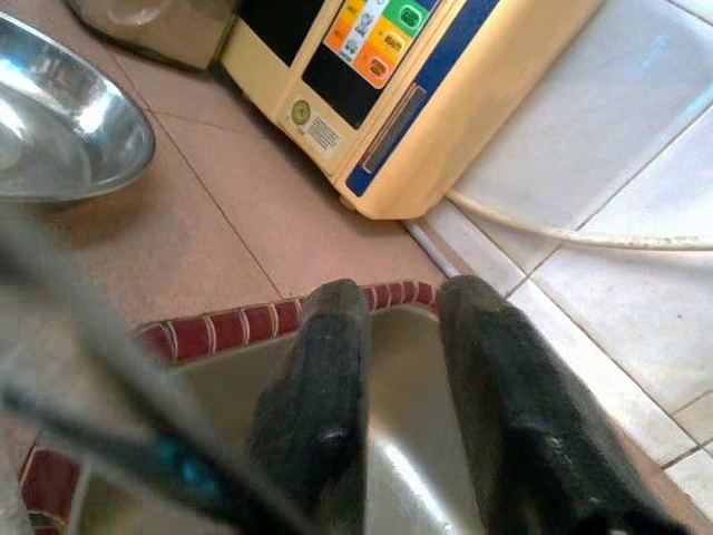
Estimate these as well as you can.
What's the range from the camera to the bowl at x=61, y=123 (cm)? 22.6 cm
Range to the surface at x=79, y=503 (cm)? 12.7 cm
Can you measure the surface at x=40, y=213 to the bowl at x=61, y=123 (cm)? 7.3 cm
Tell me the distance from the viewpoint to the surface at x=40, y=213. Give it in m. 0.179 m
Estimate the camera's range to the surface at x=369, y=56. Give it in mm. 311 mm
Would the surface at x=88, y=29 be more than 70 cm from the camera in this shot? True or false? false
